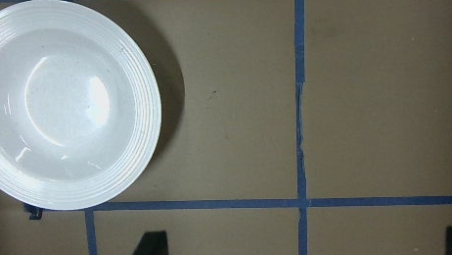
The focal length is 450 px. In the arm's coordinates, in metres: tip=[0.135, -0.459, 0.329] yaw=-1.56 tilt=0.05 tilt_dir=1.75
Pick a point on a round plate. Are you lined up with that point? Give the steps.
Round plate: at (57, 104)
Where the gripper would land: (296, 97)
Gap right in the image ~ -0.260 m
Gap up in the image ~ -0.004 m
Image right, in the arm's axes = (cos(yaw), sin(yaw)) = (cos(-1.56), sin(-1.56)) = (0.011, -1.000)
Image up, in the arm's axes = (-sin(yaw), cos(yaw)) = (1.000, 0.011)
Move = gap right * image right + gap up * image up = -0.260 * (0.011, -1.000) + (-0.004) * (1.000, 0.011) = (-0.007, 0.260) m
Target = tip + move = (0.135, -0.459) + (-0.007, 0.260) = (0.128, -0.199) m
Distance to move = sqrt((-0.007)**2 + 0.260**2) = 0.260 m
Lined up (within 0.02 m)? 0.260 >= 0.02, so no
